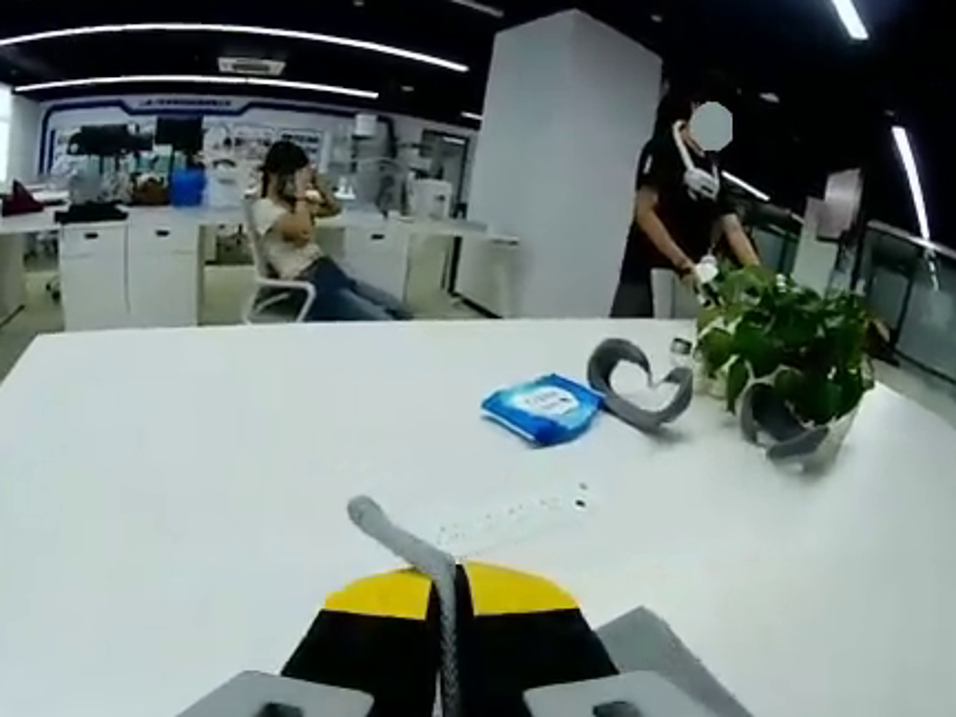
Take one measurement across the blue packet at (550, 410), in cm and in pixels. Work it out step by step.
Actual size ≈ 12.8 cm
Opposite edges: (505, 387), (584, 427)
Size in the image = √((584 − 505)² + (427 − 387)²) = 89 px
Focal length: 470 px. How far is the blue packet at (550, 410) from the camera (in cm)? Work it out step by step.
Depth = focal length × actual size ÷ size in the image = 470 × 12.8 ÷ 89 = 67.6 cm
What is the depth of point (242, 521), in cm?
36.7
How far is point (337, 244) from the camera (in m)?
2.478
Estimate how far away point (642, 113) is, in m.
3.169
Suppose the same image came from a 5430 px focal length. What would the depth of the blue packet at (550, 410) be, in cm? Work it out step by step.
Depth = focal length × actual size ÷ size in the image = 5430 × 12.8 ÷ 89 = 780.9 cm
